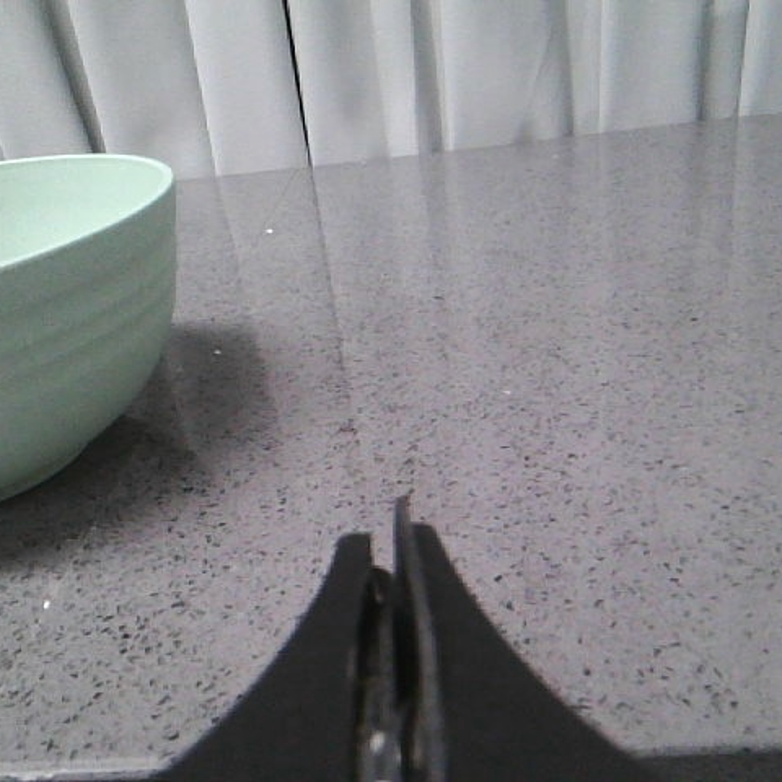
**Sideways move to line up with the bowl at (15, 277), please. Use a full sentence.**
The side-to-side move that centers the gripper on the bowl is 10.2 cm to the left.

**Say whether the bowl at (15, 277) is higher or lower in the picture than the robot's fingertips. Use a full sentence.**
The bowl at (15, 277) is higher in the picture.

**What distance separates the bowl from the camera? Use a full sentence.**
Measured from the camera, the bowl is 22.3 cm away.

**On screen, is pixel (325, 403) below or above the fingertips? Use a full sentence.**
In the camera image, pixel (325, 403) is above the fingertips.

